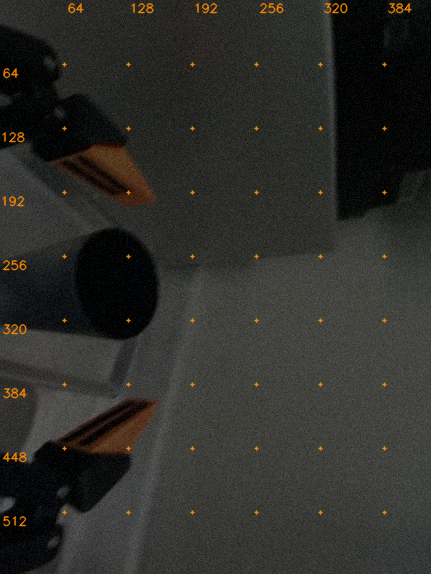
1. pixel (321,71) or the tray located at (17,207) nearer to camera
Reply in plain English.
Closer: pixel (321,71)
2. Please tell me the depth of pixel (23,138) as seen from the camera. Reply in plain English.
It's about 3.5 inches away.
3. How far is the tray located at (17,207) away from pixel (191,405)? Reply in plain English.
My estimate is 13.9 inches.
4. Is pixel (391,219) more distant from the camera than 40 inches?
nope
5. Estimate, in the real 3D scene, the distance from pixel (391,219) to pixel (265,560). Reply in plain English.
Estimated: 19.5 inches.
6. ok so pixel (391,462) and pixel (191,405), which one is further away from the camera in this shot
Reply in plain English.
The farther one is pixel (191,405).
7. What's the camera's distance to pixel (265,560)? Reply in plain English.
That's 10.1 inches.
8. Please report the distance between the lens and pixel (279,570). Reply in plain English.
Looks like 9.8 inches.
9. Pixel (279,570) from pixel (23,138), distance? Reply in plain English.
I get 16.8 inches.
